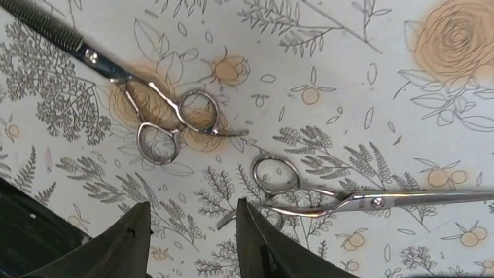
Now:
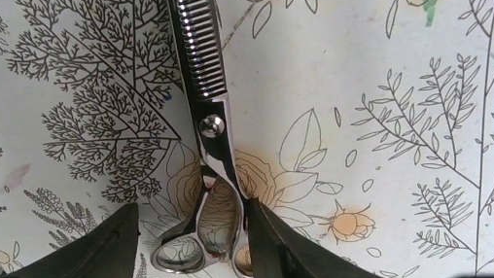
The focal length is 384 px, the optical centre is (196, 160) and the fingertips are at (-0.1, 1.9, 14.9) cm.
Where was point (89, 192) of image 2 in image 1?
[82, 146]
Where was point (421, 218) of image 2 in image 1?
[268, 32]
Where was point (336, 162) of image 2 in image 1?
[177, 37]
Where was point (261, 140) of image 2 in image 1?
[129, 55]
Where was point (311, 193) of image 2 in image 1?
[184, 66]
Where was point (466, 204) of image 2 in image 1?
[285, 1]
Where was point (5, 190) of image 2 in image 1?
[48, 170]
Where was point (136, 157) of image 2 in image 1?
[85, 109]
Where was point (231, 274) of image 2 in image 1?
[197, 152]
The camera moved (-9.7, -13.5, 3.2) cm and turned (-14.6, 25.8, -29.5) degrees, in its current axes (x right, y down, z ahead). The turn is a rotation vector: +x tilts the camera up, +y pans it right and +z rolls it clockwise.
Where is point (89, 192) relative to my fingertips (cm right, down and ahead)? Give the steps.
Match in image 1: (82, 146)
Lens distortion: small
With the camera's turn undone = (82, 146) rotated by (14.6, -25.8, 29.5) degrees = (-100, -103)
Shift in y = -103 - 192 = -295 px
Pixels from centre = -103 - 160 = -263 px
Depth = (focal length × move down - pixels from centre × move ahead) / shift = (384 × (-13.5) - (-263) × 3.2) / (-295) = (-5184 - (-841.6)) / (-295) = -4342.4 / (-295) = 14.7 cm
Right of the camera = (x - centre x) × depth / focal length = (89 - 196) × 14.7 / 384 = -4.1 cm
Down from the camera = (y - centre y) × depth / focal length = (192 - 160) × 14.7 / 384 = 1.2 cm
Offset = (right, down, depth) - fingertips = (-4.1, 1.2, 14.7) - (-0.1, 1.9, 14.9) = (-4.0, -0.7, -0.2) cm
If I closed now, would that point be between the fingertips? maybe
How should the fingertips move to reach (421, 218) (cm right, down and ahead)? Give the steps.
Match in image 1: (268, 32)
Lens distortion: small
With the camera's turn undone = (268, 32) rotated by (14.6, -25.8, 29.5) degrees = (184, -68)
Shift in y = -68 - 218 = -286 px
Pixels from centre = -68 - 160 = -228 px
Depth = (focal length × move down - pixels from centre × move ahead) / shift = (384 × (-13.5) - (-228) × 3.2) / (-286) = (-5184 - (-729.6)) / (-286) = -4454.4 / (-286) = 15.6 cm
Right of the camera ≈ 9.3 cm
Down from the camera ≈ 2.4 cm
Offset = (right, down, depth) - fingertips = (9.3, 2.4, 15.6) - (-0.1, 1.9, 14.9) = (9.4, 0.5, 0.7) cm
If I closed now, would that point be between the fingertips? no
